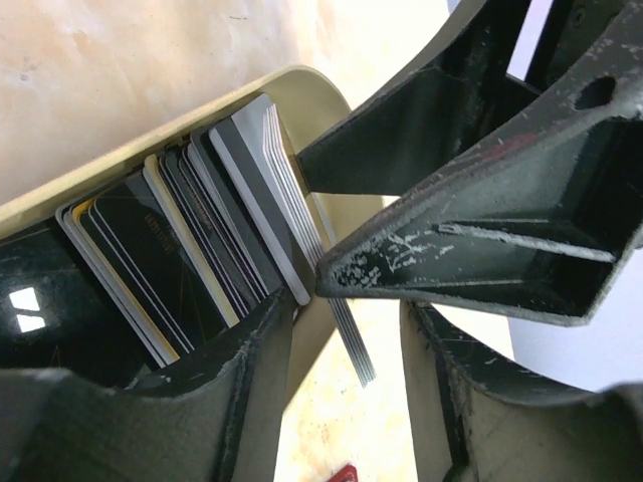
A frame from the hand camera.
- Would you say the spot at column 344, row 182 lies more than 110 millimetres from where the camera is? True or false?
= true
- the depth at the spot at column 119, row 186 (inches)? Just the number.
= 5.4
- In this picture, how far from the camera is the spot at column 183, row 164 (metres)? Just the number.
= 0.156
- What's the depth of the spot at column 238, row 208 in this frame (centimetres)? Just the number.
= 17.3
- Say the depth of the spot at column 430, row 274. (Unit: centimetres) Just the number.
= 12.0
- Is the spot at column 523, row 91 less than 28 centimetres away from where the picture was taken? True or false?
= true
